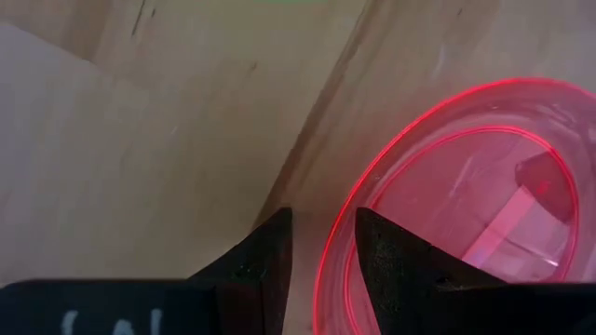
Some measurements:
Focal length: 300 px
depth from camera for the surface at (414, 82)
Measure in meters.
The depth is 0.105 m.
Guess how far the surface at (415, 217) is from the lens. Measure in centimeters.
Looks like 11.9 cm.
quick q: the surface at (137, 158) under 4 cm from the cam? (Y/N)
N.
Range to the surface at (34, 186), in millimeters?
It's 83 mm away.
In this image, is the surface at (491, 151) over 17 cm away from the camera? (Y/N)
N.
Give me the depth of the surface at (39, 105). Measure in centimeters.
It's roughly 8.0 cm from the lens.
